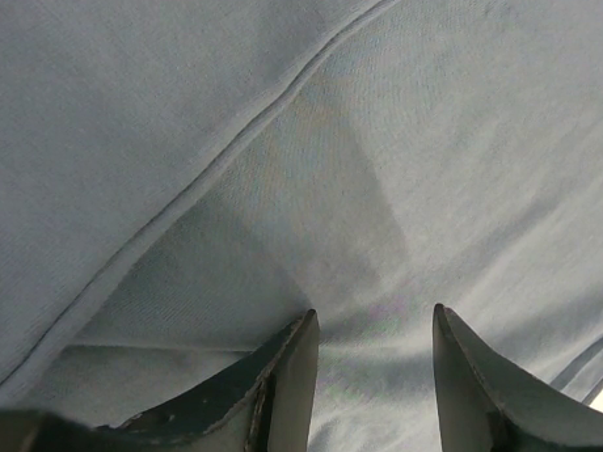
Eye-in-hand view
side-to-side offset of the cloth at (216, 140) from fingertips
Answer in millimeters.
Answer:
It comes to 34 millimeters left.
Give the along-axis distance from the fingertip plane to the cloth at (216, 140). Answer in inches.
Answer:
About 0.5 inches along the axis.
